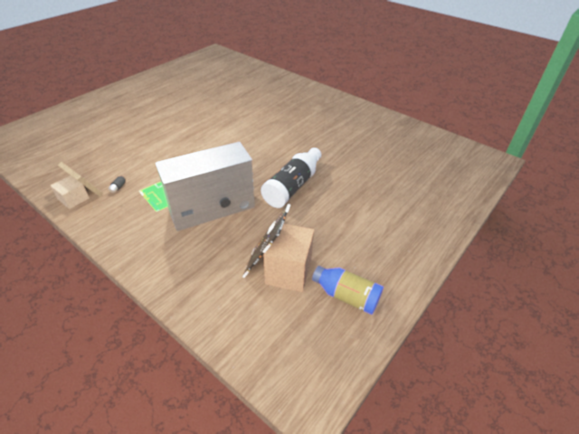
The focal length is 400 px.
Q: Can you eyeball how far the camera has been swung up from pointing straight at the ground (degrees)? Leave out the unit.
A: 46
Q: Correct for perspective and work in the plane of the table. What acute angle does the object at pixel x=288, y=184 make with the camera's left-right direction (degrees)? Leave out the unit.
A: 58
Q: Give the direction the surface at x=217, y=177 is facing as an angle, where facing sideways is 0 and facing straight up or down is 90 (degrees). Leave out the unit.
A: 0
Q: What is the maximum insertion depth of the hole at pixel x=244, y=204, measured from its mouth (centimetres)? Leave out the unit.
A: 0.5
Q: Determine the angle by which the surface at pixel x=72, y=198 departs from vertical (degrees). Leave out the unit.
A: 0
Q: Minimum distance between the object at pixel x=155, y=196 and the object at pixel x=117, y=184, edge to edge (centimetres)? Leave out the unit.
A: 4.2
